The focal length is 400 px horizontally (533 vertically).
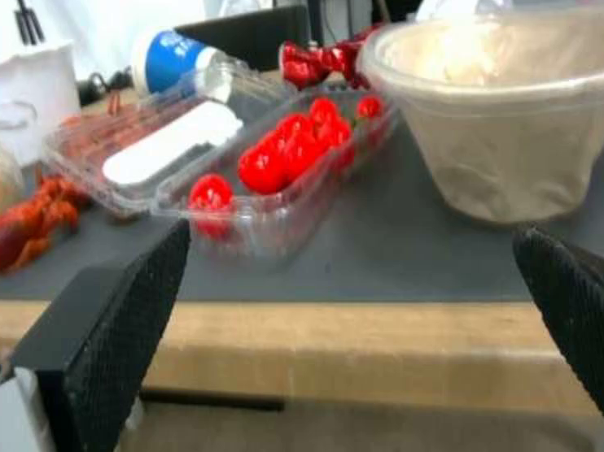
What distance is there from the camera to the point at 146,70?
1.729 ft

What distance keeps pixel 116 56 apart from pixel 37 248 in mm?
730

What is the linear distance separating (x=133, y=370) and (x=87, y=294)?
0.016m

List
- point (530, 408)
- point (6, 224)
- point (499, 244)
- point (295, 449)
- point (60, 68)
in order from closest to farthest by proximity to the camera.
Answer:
point (530, 408) → point (499, 244) → point (6, 224) → point (60, 68) → point (295, 449)

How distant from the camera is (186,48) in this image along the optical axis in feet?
1.678

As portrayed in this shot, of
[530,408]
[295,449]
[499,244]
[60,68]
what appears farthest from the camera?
[295,449]

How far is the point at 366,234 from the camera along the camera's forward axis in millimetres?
214

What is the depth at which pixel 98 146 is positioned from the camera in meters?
0.293

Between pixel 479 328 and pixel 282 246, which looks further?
pixel 282 246

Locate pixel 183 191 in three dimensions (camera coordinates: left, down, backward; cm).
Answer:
(7.4, -1.6, -25.1)

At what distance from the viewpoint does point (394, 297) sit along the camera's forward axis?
170 mm

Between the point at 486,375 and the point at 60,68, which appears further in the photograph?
the point at 60,68

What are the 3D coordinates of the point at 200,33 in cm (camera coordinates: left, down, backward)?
(17.9, -25.5, -70.0)

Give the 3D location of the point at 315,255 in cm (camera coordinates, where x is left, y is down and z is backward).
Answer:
(-0.7, 1.2, -20.7)

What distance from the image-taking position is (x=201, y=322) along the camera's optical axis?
7.28 inches

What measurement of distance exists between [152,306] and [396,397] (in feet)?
0.311

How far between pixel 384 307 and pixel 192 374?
0.087 metres

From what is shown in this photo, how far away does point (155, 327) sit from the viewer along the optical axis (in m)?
0.101

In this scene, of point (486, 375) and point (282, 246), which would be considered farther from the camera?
point (282, 246)

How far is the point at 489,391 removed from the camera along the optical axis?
13.7 centimetres

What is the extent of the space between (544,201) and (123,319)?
0.588 feet

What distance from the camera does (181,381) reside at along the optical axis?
7.11 inches

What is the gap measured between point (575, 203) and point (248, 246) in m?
0.164
